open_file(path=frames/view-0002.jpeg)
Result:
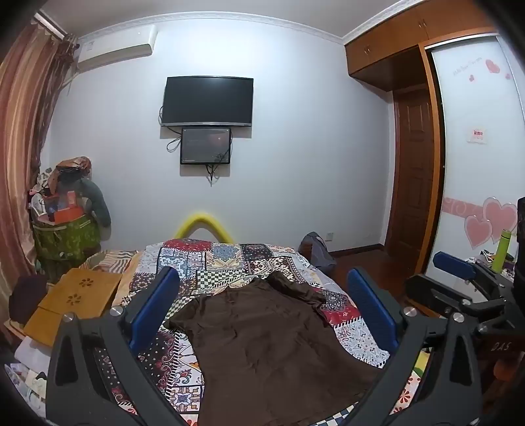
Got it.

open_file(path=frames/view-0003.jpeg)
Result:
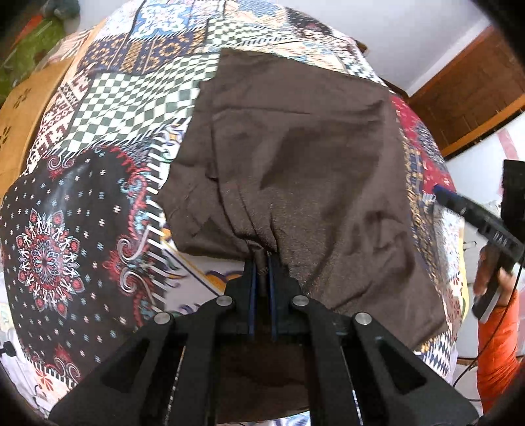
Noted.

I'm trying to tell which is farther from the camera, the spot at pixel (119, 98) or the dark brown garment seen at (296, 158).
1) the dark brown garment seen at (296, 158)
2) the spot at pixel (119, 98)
2
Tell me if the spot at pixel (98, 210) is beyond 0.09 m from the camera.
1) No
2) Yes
2
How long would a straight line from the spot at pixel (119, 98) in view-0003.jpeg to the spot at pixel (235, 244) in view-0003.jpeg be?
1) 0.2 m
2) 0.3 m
2
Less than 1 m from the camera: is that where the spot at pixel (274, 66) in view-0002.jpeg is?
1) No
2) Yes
1
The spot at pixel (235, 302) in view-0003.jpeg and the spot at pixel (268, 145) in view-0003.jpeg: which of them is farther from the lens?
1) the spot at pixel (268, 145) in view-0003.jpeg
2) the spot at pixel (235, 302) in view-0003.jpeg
1
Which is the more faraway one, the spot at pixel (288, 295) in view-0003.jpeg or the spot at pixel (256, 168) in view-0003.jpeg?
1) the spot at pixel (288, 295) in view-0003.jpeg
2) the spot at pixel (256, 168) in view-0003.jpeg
2
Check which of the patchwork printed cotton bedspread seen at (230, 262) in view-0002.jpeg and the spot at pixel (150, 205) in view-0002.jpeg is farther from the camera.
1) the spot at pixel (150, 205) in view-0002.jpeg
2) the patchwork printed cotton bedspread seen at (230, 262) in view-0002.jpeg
1
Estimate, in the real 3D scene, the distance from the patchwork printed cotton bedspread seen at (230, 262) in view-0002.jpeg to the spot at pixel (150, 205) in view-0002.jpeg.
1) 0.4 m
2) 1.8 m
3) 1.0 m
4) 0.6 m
3
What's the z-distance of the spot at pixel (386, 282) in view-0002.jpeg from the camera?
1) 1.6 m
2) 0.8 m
1
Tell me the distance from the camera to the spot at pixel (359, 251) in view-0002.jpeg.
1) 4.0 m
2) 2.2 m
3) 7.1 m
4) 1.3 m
2
